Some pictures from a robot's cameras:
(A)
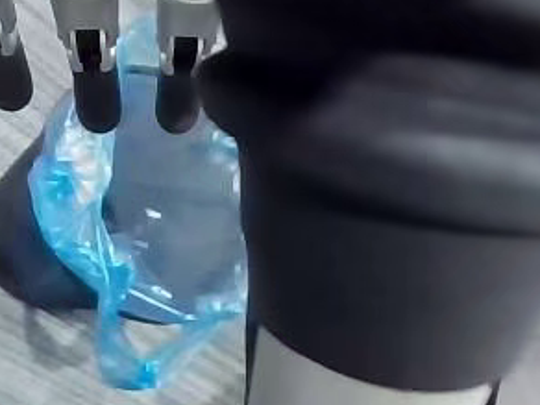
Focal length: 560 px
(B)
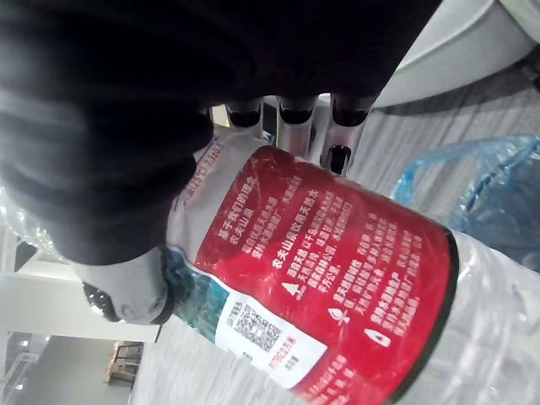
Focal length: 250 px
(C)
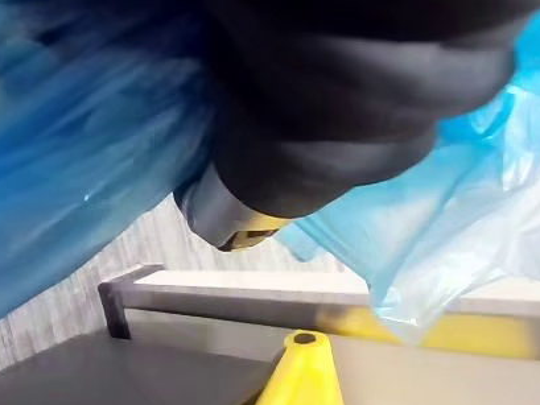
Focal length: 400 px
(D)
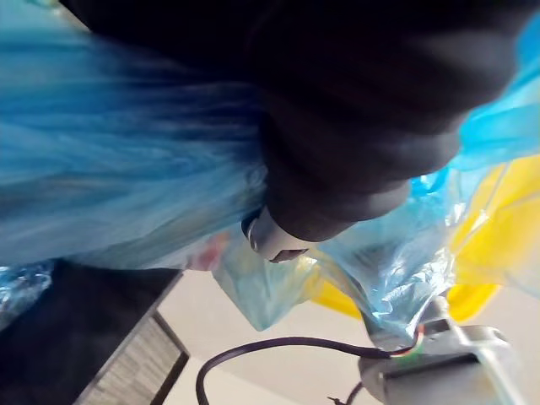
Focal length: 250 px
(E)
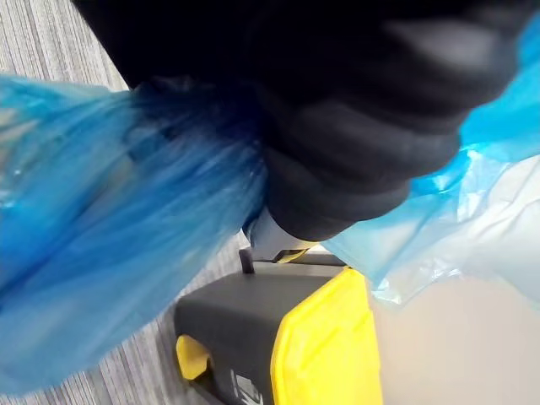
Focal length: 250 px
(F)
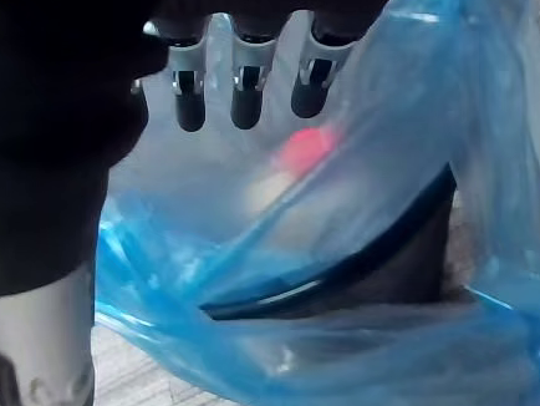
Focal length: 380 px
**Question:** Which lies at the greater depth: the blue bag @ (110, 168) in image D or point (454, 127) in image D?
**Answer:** Between the blue bag @ (110, 168) in image D and point (454, 127) in image D, the object deeper in the scene is the blue bag @ (110, 168) in image D.

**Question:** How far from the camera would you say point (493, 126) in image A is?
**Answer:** Point (493, 126) in image A has a depth from the camera of 5.3 centimetres.

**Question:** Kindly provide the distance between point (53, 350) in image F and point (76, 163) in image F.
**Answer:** Point (53, 350) in image F and point (76, 163) in image F are 4.1 centimetres apart.

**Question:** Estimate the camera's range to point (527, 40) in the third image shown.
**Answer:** The distance from the camera to point (527, 40) in the third image shown is 11.3 centimetres.

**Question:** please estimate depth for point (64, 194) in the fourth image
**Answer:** The estimated depth of point (64, 194) in the fourth image from the camera is 12.2 centimetres.

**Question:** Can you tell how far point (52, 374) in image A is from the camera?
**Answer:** Measured from the camera, point (52, 374) in image A is 60.1 centimetres away.

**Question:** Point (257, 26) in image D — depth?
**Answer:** Point (257, 26) in image D lies at roughly 6.4 centimetres from the camera.

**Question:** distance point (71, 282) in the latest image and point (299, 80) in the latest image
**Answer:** Measured point to point, point (71, 282) in the latest image and point (299, 80) in the latest image are 14.6 centimetres apart.

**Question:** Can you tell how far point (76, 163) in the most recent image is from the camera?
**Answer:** Point (76, 163) in the most recent image has a depth from the camera of 5.5 centimetres.

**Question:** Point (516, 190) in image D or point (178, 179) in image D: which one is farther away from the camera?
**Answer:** Ranking point (516, 190) in image D and point (178, 179) in image D by depth, the farther comes out as point (516, 190) in image D.

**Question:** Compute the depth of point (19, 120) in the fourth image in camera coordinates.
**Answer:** The depth at point (19, 120) in the fourth image is 10.2 centimetres.

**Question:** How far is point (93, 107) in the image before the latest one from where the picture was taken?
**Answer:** From where the picture was taken, point (93, 107) in the image before the latest one is about 9.2 centimetres away.

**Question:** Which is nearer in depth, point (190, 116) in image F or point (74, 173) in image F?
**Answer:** Checking point (190, 116) in image F against point (74, 173) in image F, the one with less depth is point (74, 173) in image F.

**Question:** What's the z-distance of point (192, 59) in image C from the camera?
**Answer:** The z-distance from the camera to point (192, 59) in image C is 9.6 centimetres.

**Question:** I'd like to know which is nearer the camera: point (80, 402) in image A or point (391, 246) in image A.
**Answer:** Between point (80, 402) in image A and point (391, 246) in image A, the lens is nearest to point (391, 246) in image A.

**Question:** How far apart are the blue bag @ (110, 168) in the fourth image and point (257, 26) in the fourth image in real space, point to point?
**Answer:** The blue bag @ (110, 168) in the fourth image and point (257, 26) in the fourth image are 9.3 centimetres apart.

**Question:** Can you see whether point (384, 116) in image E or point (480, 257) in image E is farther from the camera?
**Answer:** Ranking point (384, 116) in image E and point (480, 257) in image E by depth, the farther comes out as point (480, 257) in image E.

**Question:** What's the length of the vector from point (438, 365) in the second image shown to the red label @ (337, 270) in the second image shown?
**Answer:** The straight-line distance between point (438, 365) in the second image shown and the red label @ (337, 270) in the second image shown is 3.7 centimetres.

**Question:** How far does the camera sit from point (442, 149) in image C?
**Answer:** Point (442, 149) in image C lies at roughly 12.5 centimetres from the camera.

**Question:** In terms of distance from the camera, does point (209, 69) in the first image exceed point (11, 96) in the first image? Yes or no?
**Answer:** no

